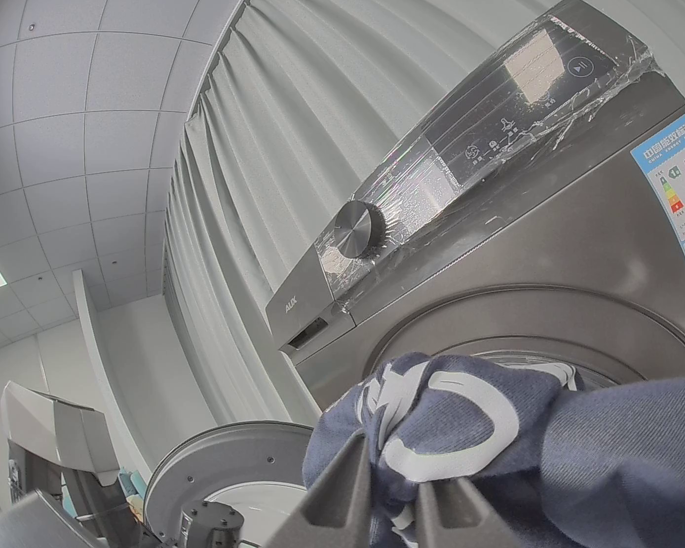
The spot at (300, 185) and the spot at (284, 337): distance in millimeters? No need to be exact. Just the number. 801
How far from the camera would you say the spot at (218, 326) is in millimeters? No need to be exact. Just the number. 1686
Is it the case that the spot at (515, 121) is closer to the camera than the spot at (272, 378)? yes
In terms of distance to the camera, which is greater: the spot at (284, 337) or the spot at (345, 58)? spot at (345, 58)
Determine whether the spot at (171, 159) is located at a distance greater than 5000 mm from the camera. no
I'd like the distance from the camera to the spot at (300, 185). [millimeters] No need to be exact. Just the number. 1072
